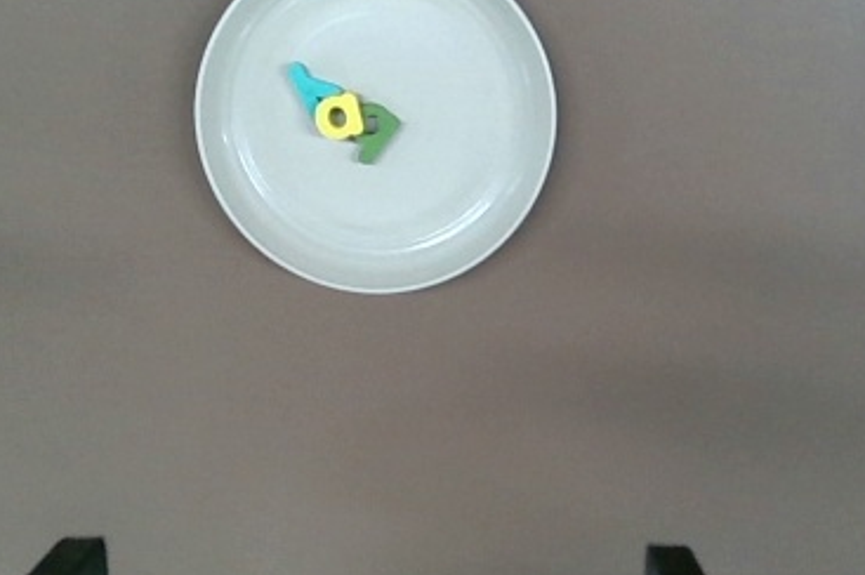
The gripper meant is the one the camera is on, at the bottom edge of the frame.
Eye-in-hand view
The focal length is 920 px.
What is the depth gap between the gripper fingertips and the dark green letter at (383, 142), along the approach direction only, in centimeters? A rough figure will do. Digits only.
37
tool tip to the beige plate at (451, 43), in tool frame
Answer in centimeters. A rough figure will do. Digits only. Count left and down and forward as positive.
-2, -12, +36
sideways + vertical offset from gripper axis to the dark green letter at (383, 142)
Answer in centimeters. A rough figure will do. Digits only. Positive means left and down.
+2, -7
